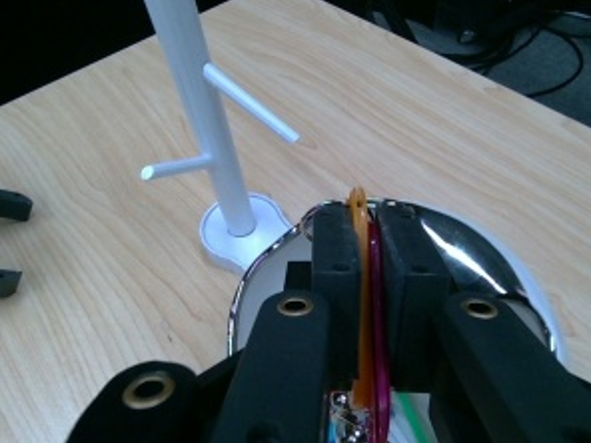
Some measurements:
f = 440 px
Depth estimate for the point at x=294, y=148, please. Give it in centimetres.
Depth: 36.4 centimetres.
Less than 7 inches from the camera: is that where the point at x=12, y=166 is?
no
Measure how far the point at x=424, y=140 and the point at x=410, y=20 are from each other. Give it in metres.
About 1.375 metres apart.
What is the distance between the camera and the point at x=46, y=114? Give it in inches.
The camera is 17.1 inches from the point at x=46, y=114.
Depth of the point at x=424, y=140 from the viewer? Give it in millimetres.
It's 351 millimetres away.
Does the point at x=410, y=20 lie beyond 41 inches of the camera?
yes
